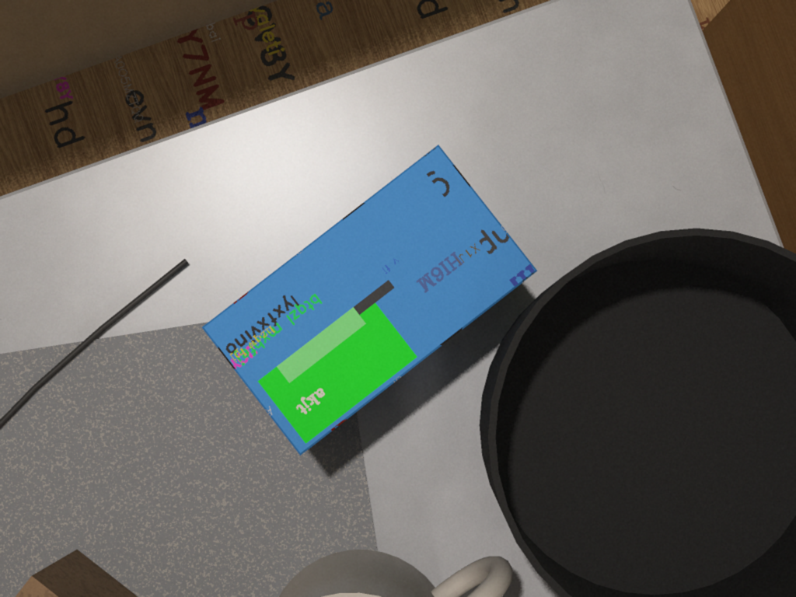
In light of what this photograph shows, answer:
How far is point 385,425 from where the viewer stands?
60.7cm

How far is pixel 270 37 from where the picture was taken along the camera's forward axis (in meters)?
1.298

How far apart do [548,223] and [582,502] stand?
0.134 metres

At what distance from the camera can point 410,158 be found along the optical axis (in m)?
0.613

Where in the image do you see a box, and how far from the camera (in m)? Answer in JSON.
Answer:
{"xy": [369, 299], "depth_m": 0.535}

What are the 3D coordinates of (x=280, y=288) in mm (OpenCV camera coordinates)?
(-50, -4, 535)

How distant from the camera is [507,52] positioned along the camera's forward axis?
616 millimetres

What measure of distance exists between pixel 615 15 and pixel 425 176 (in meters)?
0.150

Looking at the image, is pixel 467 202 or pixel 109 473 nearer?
pixel 467 202

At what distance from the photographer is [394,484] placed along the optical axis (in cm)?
60.5

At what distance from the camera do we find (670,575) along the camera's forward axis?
1.965 ft

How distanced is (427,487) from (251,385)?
117 mm

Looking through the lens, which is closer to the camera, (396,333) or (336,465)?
(396,333)

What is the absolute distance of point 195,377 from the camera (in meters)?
0.606

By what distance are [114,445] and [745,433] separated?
0.301m

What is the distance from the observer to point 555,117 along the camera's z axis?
614 mm

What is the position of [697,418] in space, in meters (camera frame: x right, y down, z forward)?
(0.143, 0.057, 0.603)
